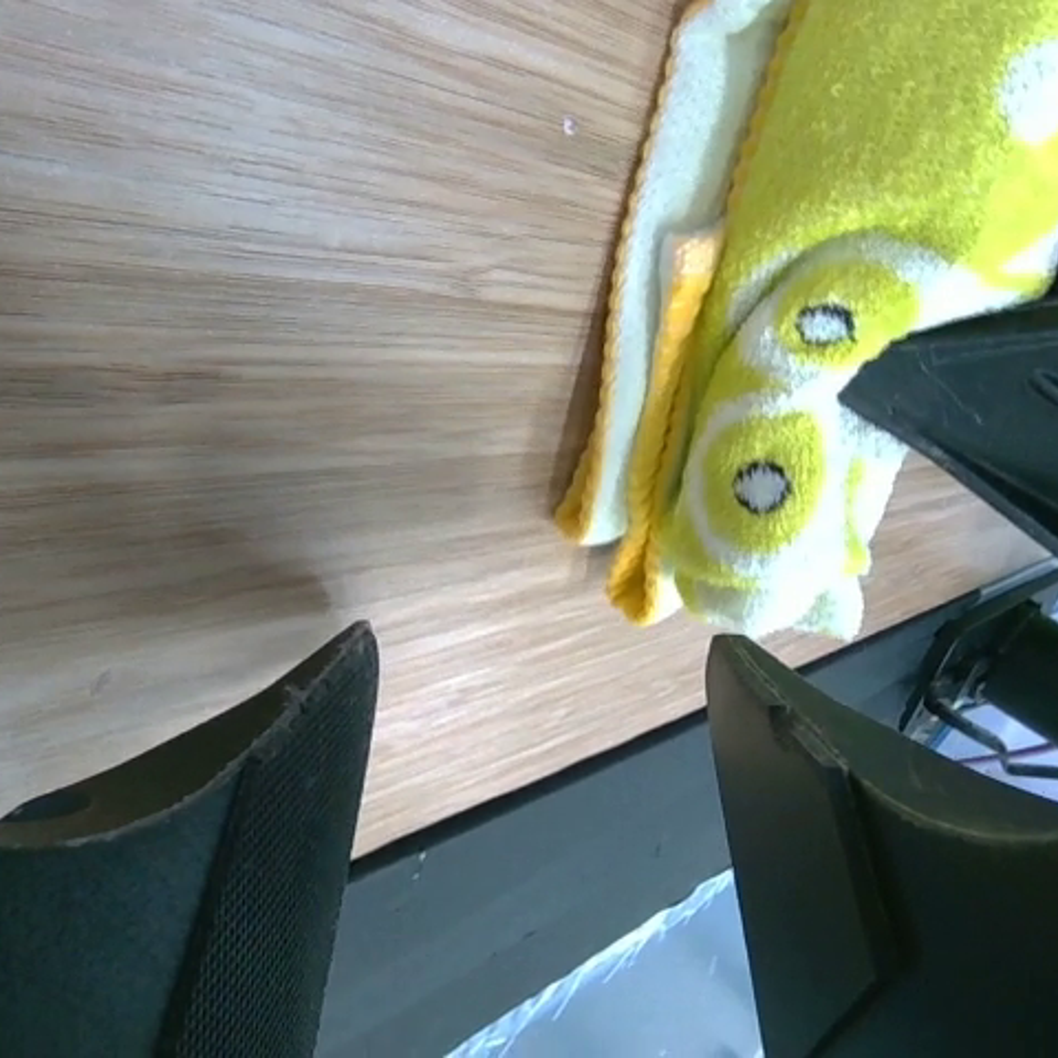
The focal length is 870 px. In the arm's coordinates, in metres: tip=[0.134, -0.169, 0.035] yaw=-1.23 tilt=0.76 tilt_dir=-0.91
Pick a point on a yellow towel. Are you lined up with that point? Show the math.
Yellow towel: pixel (922, 144)
Going straight down, the gripper lands at: (455, 565)
Error right in the image ≈ 0.061 m
Error up in the image ≈ 0.074 m
Image right, in the arm's axes = (cos(yaw), sin(yaw)) = (cos(-1.23), sin(-1.23)) = (0.334, -0.942)
Image up, in the arm's axes = (-sin(yaw), cos(yaw)) = (0.942, 0.334)
Move = error right × image right + error up × image up = 0.061 × (0.334, -0.942) + 0.074 × (0.942, 0.334) = (0.090, -0.033) m
Target = tip + move = (0.134, -0.169) + (0.090, -0.033) = (0.224, -0.202) m
Distance to move = √(0.090² + (-0.033)²) = 0.096 m
Lined up (within 0.02 m)? 0.096 ≥ 0.02, so no
